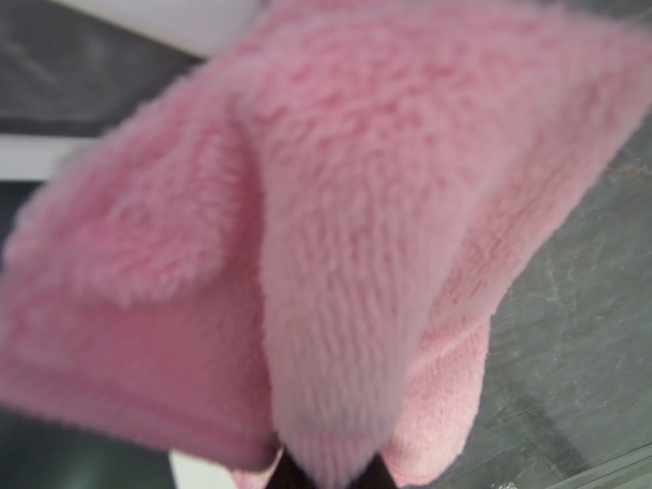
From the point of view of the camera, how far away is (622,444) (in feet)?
0.729

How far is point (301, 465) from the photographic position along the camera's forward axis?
0.217ft

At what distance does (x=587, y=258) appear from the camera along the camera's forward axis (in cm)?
11.6

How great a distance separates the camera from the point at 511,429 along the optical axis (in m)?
0.166

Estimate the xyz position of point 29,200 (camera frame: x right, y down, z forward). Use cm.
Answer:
(-7.0, -1.0, 6.4)

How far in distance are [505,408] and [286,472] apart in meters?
0.145

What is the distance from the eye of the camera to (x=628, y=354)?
161 mm

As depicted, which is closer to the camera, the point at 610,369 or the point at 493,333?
the point at 493,333

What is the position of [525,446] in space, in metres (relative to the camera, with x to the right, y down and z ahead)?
(0.129, 0.122, 0.181)

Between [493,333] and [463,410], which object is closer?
[463,410]

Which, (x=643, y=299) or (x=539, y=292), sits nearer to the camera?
(x=539, y=292)

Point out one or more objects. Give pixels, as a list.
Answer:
- cloth [315,212]

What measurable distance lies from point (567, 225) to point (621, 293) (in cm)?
6.3

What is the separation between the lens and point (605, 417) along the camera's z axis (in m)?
0.191

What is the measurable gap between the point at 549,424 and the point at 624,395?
57 millimetres

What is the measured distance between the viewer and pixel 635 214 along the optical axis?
0.112m

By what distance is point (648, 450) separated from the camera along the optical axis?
24.5 centimetres

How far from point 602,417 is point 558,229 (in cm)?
17.5
